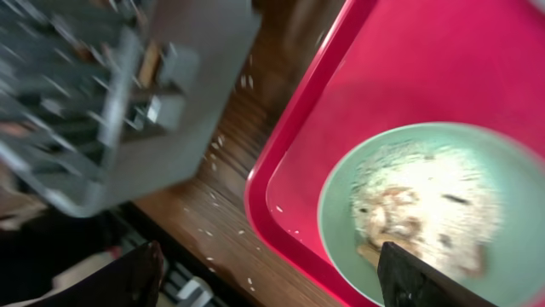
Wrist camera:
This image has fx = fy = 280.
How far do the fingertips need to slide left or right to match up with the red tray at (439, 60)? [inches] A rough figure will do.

4 in right to line up with the red tray at (439, 60).

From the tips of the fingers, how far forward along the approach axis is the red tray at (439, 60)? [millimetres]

Approximately 110 mm.

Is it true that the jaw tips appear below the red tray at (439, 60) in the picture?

Yes.

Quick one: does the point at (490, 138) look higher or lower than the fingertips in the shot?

The point at (490, 138) is higher in the shot.

